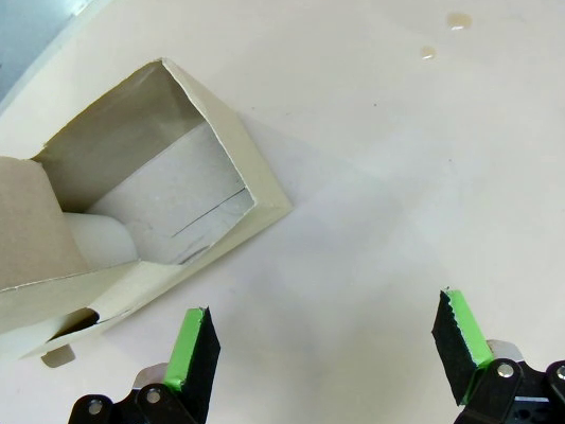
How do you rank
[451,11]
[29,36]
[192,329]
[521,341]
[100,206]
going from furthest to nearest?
[29,36] → [100,206] → [451,11] → [521,341] → [192,329]

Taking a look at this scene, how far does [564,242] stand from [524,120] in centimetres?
8.6

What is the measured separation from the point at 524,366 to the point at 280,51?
0.235 metres

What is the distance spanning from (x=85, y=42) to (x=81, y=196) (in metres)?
0.148

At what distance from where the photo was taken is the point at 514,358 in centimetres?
8.8

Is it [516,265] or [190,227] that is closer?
[516,265]

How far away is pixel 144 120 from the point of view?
0.211 metres

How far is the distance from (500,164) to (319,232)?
4.93 inches

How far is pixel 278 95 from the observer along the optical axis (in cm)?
24.8

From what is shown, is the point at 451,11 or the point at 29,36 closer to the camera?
the point at 451,11

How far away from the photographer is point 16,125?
300 mm

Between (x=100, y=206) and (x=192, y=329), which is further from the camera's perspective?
(x=100, y=206)

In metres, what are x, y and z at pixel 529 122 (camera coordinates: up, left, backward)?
(0.060, -0.163, -0.213)

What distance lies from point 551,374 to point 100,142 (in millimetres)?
231

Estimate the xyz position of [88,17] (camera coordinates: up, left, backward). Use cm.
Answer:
(83.9, 85.2, -137.6)

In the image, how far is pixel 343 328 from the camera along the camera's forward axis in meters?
0.231

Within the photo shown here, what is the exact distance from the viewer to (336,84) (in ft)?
0.791

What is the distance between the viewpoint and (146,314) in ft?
0.846

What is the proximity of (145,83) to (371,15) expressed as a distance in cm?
16.0

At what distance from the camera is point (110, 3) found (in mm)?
286

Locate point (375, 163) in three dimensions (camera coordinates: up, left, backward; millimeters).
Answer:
(30, -58, -233)

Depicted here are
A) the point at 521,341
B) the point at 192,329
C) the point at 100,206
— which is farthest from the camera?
the point at 100,206

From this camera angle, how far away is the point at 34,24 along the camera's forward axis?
1.461 metres
